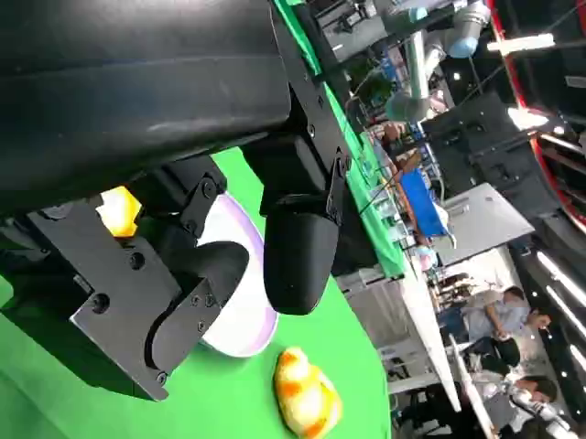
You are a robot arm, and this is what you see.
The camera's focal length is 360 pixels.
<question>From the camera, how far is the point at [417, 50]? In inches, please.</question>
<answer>57.3 inches</answer>
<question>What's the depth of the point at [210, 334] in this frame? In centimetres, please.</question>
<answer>33.8 centimetres</answer>
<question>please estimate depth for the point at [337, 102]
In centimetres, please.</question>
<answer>120.0 centimetres</answer>
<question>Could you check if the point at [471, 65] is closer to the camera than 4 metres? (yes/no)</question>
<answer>No</answer>
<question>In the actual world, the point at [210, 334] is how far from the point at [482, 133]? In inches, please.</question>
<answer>97.7 inches</answer>
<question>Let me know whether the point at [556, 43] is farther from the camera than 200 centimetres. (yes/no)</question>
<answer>Yes</answer>
